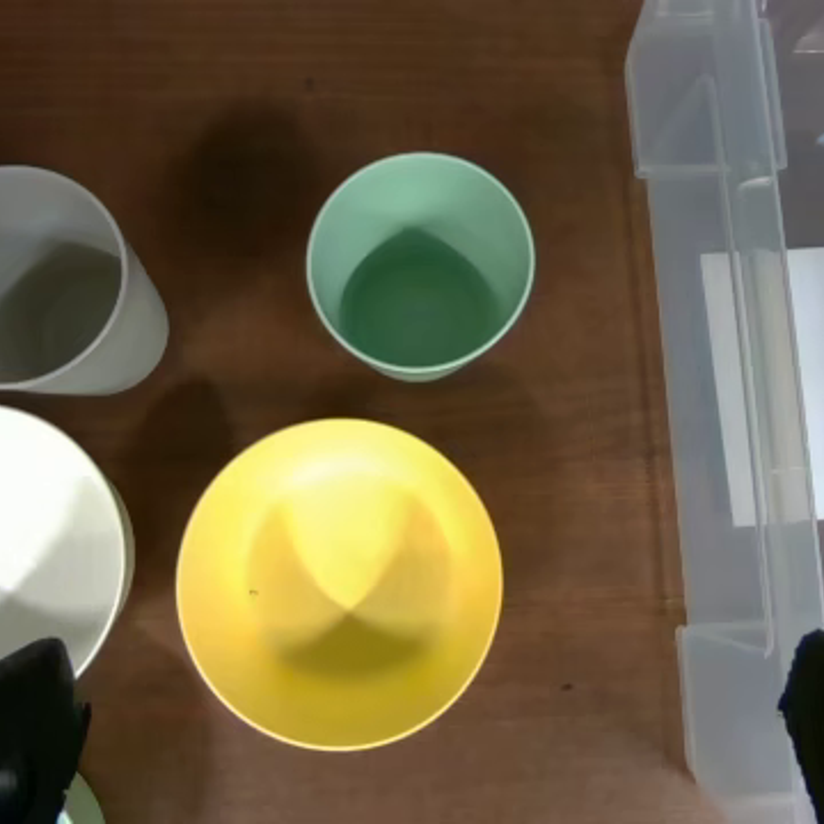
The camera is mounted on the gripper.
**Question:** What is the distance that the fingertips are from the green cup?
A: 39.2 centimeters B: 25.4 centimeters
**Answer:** B: 25.4 centimeters

